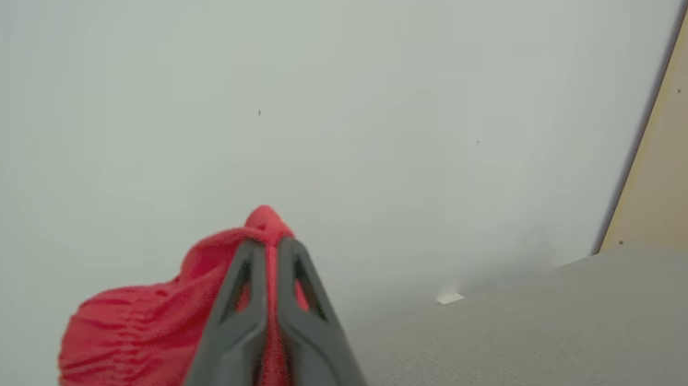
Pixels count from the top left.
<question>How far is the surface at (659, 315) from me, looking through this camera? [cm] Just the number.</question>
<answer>76.1</answer>
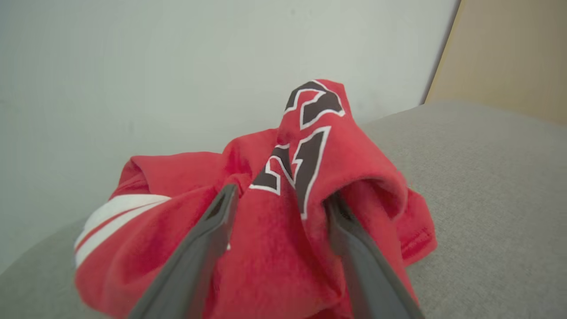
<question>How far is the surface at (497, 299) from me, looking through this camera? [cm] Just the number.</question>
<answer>13.1</answer>
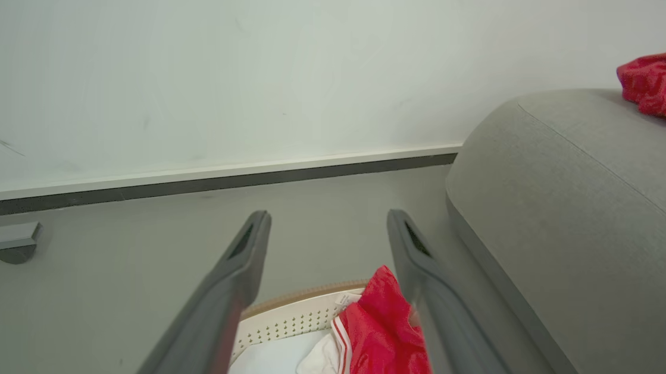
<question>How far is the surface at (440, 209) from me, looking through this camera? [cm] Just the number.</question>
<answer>75.6</answer>
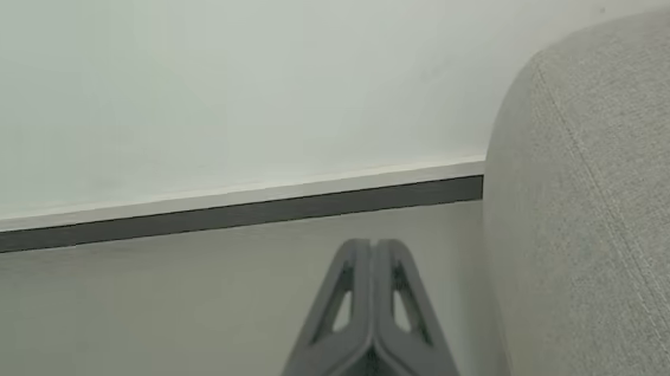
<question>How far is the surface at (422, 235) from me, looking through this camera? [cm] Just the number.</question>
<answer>77.6</answer>
